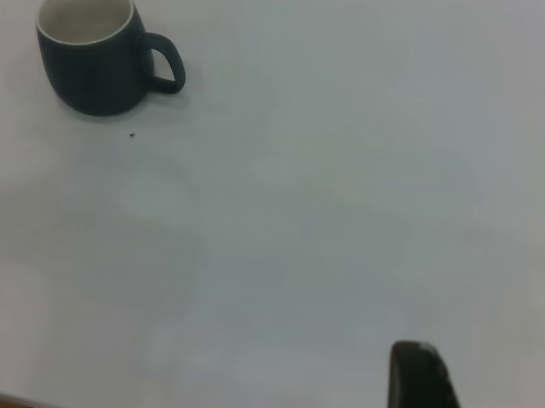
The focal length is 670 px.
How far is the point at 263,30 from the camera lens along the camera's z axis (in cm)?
64.9

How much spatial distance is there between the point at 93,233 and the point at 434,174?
0.280 metres

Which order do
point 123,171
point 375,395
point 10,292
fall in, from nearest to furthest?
1. point 375,395
2. point 10,292
3. point 123,171

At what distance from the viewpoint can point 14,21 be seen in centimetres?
66.5

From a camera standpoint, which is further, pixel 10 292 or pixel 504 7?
pixel 504 7

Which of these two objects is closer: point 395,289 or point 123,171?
point 395,289

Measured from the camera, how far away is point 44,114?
0.602 metres

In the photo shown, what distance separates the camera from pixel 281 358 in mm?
477

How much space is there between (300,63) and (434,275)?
0.782ft

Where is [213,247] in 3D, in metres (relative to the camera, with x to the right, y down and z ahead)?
(-0.046, 0.034, 0.526)

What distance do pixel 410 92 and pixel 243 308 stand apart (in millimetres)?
251

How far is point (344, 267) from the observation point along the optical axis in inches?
20.20

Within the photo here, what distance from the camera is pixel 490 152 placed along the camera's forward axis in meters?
0.566

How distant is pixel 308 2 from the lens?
0.667 m

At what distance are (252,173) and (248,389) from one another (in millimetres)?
182

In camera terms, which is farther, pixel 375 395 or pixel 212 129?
pixel 212 129

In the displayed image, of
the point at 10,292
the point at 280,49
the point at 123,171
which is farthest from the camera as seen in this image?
the point at 280,49

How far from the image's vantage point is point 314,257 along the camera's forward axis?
519 millimetres

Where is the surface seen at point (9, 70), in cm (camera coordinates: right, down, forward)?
(-24.5, -12.5, 63.2)

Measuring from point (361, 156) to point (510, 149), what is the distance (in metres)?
0.123

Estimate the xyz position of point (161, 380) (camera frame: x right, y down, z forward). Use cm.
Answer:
(-7.7, 12.3, 47.1)

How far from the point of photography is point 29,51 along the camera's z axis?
2.112 ft

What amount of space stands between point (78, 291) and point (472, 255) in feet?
0.980
